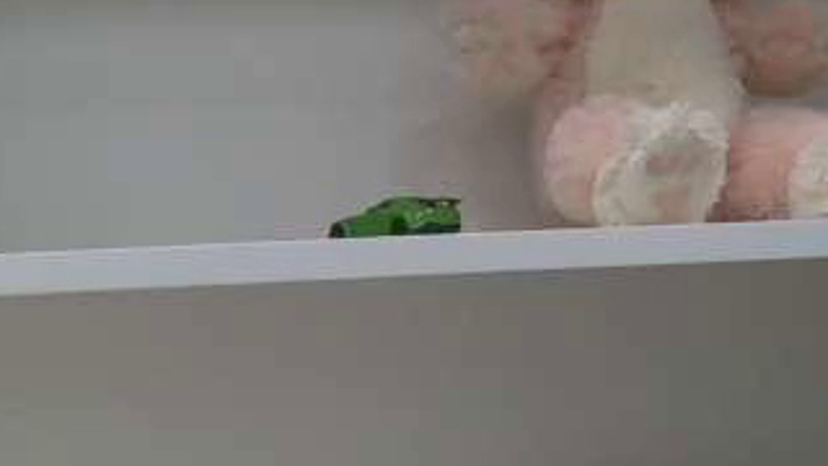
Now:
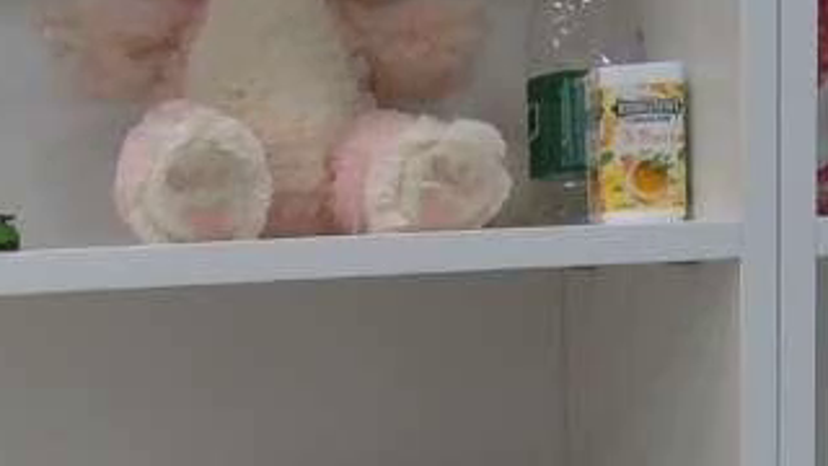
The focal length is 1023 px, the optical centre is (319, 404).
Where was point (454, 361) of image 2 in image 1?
[762, 344]
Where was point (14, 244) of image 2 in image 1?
[457, 227]
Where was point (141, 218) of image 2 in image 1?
[608, 202]
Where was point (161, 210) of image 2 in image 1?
[633, 195]
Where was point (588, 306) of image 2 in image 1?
out of view
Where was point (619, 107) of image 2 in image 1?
out of view
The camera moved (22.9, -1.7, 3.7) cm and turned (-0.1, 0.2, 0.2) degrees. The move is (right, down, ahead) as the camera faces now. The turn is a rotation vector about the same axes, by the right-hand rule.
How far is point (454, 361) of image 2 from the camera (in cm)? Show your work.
In image 1: (762, 344)
Lens distortion: small
Without the rotation = (762, 344) rotated by (0.1, -0.2, -0.2) degrees = (758, 341)
Parallax in x = 758 - 454 = 304 px
Pixels from centre = 758 - 319 = 439 px
Depth = (focal length * move right - pixels from centre * move ahead) / parallax = (1023 * 22.9 - 439 * 3.7) / 304 = (23426.7 - 1624.3) / 304 = 21802.4 / 304 = 71.7 cm
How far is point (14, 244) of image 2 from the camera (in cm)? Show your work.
In image 1: (457, 227)
Lens distortion: small
Without the rotation = (457, 227) rotated by (0.1, -0.2, -0.2) degrees = (453, 225)
Parallax in x = 453 - 14 = 439 px
Pixels from centre = 453 - 319 = 134 px
Depth = (focal length * move right - pixels from centre * move ahead) / parallax = (1023 * 22.9 - 134 * 3.7) / 439 = (23426.7 - 495.8) / 439 = 22930.9 / 439 = 52.2 cm
